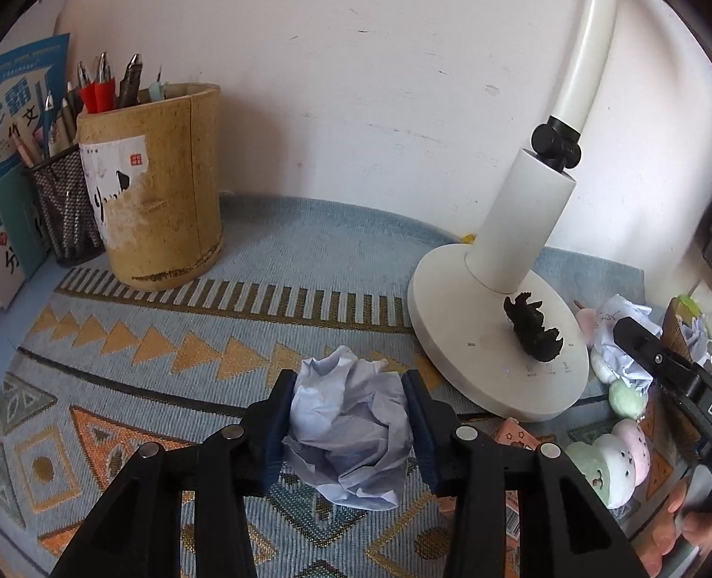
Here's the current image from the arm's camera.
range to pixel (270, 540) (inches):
3.1
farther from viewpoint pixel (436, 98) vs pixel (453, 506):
pixel (436, 98)
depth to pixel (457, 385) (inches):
5.6
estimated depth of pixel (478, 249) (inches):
7.7
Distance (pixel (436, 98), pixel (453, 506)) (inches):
9.7
